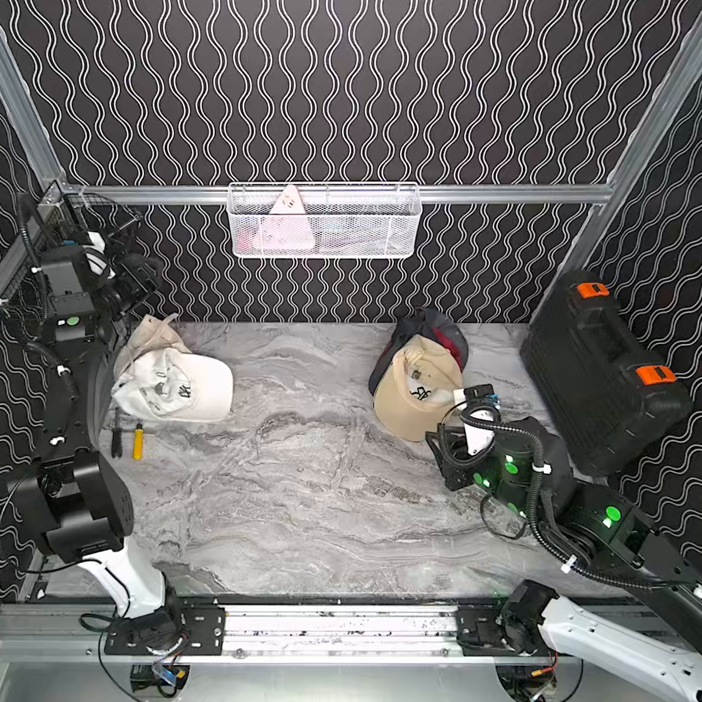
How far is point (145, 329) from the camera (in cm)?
113.4
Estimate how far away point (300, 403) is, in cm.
107.3
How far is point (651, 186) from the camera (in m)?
0.872
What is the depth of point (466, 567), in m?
0.830
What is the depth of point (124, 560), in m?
0.538
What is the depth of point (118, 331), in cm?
124.7
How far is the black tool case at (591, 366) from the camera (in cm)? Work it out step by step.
True span ≈ 24.5 cm
Opposite edges: (545, 397), (637, 336)
Apparent span = √((637 − 545)² + (397 − 336)²) = 110 px
Focal length ≈ 440 px
Distance from the camera = focal length × true span ÷ apparent span = 440 × 24.5 ÷ 110 = 98.0 cm
